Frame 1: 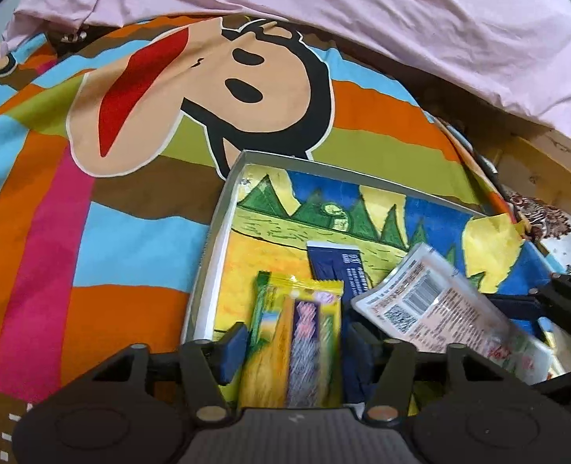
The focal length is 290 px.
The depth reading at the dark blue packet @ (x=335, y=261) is 22.7 centimetres.
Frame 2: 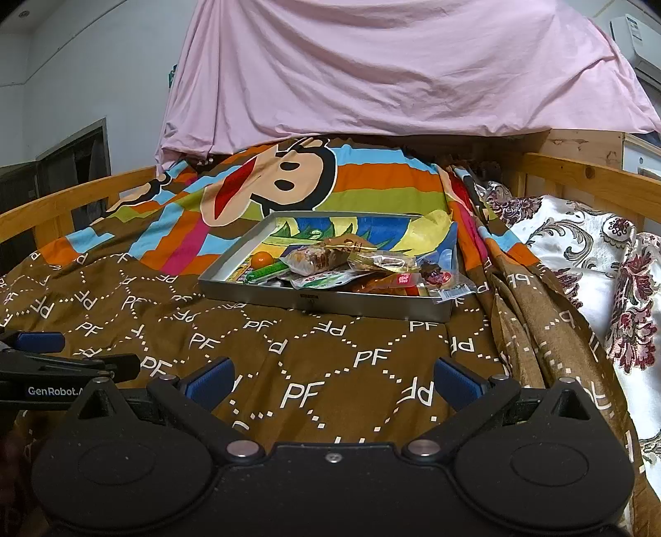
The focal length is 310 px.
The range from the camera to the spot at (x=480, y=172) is 83.5 centimetres.
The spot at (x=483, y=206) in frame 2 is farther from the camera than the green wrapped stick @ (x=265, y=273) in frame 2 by 12.3 centimetres.
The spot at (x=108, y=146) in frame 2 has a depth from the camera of 119.5 centimetres.
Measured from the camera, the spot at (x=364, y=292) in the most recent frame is 35.3 centimetres away.
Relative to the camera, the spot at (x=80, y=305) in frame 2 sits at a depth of 33.0 centimetres.
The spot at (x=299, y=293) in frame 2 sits 37.6 centimetres from the camera.
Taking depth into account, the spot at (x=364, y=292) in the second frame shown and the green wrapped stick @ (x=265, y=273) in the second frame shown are 14.5 centimetres apart.
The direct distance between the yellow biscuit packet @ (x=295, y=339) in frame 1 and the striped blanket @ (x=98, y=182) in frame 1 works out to 18.3 centimetres.
